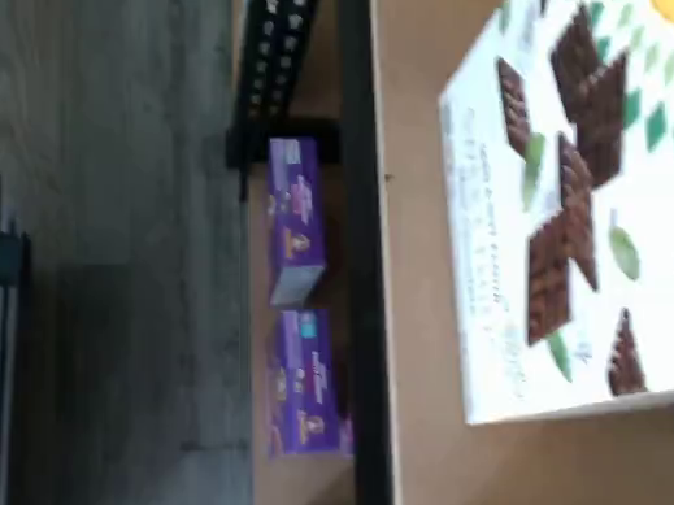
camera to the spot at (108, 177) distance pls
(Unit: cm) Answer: 106.6 cm
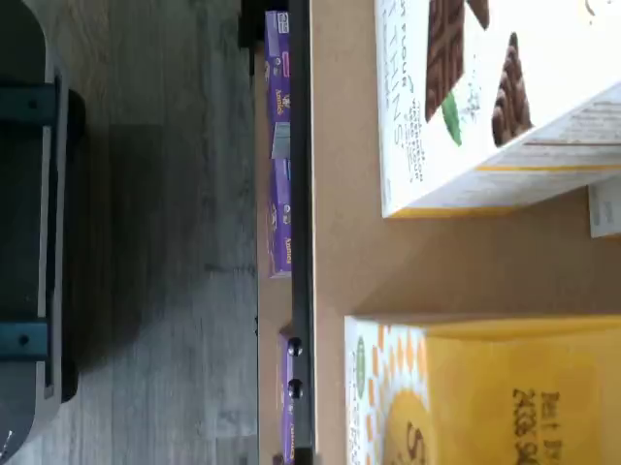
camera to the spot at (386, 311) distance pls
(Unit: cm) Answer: 24.6 cm
